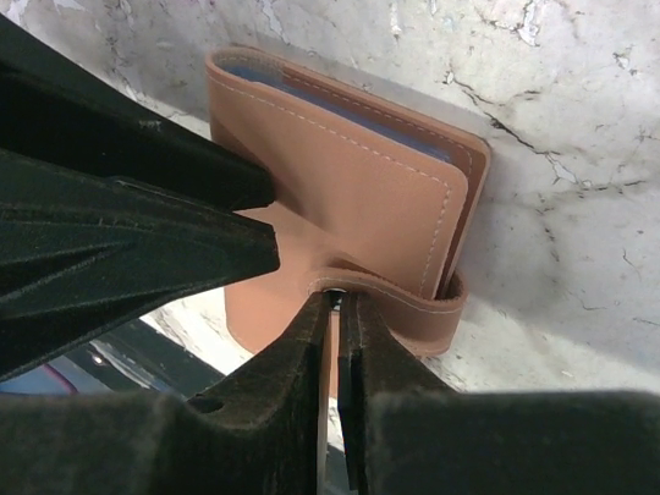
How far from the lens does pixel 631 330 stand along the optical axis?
12.5 centimetres

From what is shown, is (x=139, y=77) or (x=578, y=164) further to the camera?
(x=139, y=77)

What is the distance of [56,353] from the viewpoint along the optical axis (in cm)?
13.2

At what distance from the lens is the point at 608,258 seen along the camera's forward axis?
4.63 inches

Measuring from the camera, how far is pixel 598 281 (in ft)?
0.402

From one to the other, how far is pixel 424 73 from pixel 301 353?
67 mm

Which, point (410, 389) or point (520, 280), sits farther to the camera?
point (520, 280)

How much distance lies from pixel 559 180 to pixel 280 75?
0.246 ft

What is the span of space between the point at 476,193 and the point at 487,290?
0.033 m

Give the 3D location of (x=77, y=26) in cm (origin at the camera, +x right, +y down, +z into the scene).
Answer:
(-8.4, -7.4, 18.0)

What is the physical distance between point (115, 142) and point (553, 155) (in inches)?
3.91

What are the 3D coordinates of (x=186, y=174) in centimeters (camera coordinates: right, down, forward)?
(-3.6, -1.9, 13.6)

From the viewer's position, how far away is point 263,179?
0.469ft

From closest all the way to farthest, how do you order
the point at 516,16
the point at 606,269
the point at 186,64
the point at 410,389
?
the point at 410,389
the point at 516,16
the point at 606,269
the point at 186,64

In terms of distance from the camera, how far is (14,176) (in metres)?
0.099

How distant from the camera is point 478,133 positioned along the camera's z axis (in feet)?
0.388

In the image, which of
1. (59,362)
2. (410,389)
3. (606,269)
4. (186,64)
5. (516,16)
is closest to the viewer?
(410,389)

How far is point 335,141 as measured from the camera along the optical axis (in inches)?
4.86

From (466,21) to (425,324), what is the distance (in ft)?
0.246

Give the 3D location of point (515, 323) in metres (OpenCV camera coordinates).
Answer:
(0.052, 0.021, 0.145)

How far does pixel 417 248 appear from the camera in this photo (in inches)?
5.01

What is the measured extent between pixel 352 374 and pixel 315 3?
86 mm

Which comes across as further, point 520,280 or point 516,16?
point 520,280
